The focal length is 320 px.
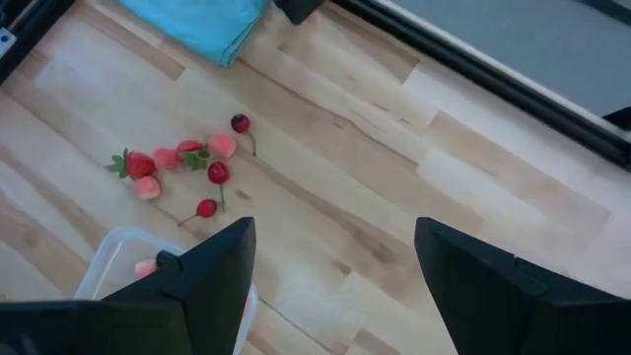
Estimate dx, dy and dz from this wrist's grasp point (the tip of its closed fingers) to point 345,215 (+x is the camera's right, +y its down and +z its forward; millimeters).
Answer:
(27, 25, 268)

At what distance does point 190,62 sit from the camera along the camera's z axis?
426mm

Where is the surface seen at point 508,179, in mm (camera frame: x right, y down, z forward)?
(227, 2, 373)

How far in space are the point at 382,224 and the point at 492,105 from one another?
200mm

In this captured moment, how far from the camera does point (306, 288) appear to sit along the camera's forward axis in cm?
36.4

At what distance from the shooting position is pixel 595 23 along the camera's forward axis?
1318 mm

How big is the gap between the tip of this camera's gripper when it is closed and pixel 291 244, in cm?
27.4

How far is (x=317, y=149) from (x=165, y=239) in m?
0.21

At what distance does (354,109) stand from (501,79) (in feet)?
0.58

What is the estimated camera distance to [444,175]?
37.9 centimetres

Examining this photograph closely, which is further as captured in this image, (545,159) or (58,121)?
(58,121)

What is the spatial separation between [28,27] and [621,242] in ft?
2.58

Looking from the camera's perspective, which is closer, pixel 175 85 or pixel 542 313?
pixel 542 313

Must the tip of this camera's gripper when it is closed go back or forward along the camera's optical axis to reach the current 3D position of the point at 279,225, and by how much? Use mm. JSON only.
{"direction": "forward", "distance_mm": 270}

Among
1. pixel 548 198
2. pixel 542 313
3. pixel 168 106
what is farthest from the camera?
pixel 168 106

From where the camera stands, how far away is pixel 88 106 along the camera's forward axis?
0.42 m

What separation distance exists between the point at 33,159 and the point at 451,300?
1.707ft

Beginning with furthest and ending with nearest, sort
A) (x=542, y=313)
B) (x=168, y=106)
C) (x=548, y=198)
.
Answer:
1. (x=168, y=106)
2. (x=548, y=198)
3. (x=542, y=313)

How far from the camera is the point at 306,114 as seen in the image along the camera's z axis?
403 millimetres

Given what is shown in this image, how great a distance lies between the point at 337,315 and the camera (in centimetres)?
35.7

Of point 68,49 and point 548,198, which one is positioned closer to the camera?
point 548,198

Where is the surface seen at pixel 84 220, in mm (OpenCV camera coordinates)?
(-283, 52, 392)

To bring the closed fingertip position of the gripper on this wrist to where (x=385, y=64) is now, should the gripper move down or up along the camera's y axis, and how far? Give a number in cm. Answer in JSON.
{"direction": "up", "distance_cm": 16.3}

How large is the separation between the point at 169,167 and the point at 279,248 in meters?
0.17

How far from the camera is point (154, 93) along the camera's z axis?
0.42 metres

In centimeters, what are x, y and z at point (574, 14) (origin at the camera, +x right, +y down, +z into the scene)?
(109.1, -68.5, 133.2)

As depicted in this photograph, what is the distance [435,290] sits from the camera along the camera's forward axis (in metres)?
0.10
